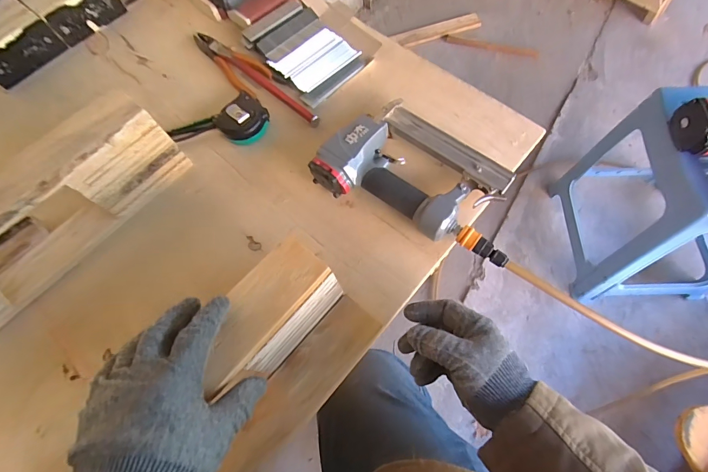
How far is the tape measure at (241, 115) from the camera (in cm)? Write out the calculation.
Edge pixels: (260, 102), (226, 137)
True span ~ 7.2 cm
Apparent span = sqrt((260 - 226)**2 + (137 - 102)**2) = 49 px
Focal length ~ 380 px
Depth = focal length * true span / apparent span = 380 * 7.2 / 49 = 55.8 cm
